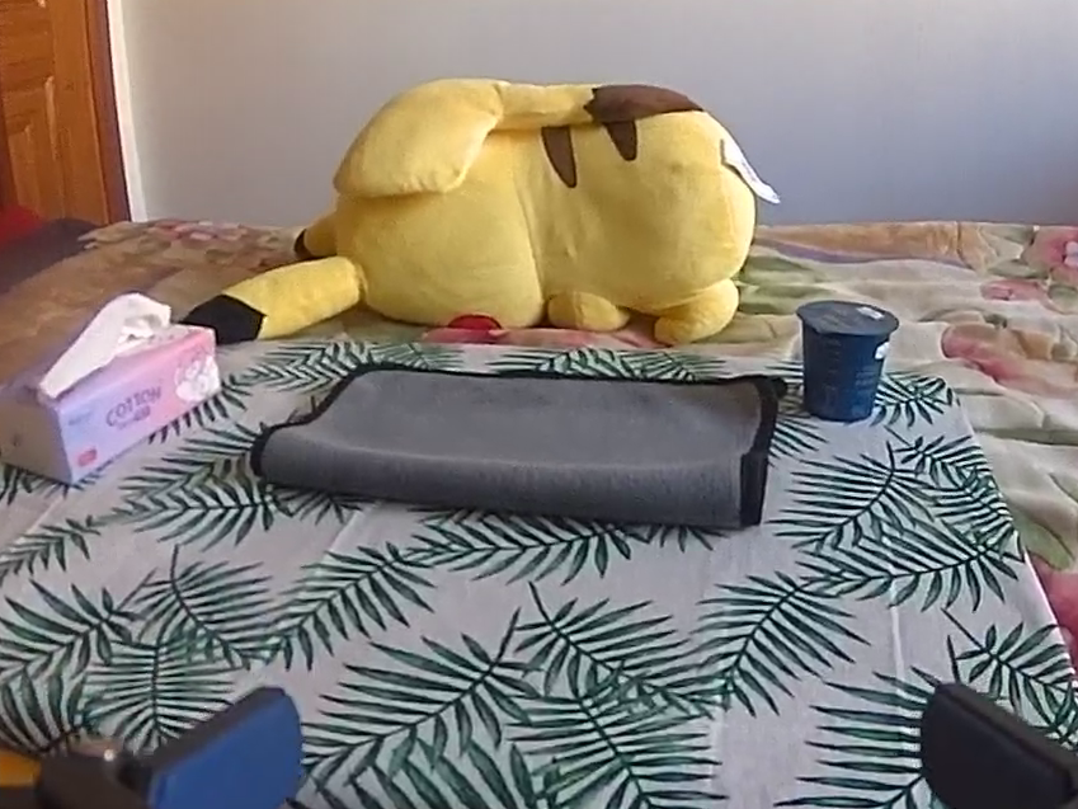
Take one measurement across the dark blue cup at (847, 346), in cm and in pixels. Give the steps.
Real size ≈ 7.8 cm
Opposite edges: (847, 301), (847, 422)
Apparent size = 422 − 301 = 121 px
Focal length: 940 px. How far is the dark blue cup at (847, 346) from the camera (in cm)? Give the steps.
Distance from the camera = focal length × real size ÷ apparent size = 940 × 7.8 ÷ 121 = 60.6 cm
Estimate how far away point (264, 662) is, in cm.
37.4
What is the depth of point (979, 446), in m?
0.585
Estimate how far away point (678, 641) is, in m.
0.393
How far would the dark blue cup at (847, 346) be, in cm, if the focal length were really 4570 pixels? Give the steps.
Distance from the camera = focal length × real size ÷ apparent size = 4570 × 7.8 ÷ 121 = 294.6 cm
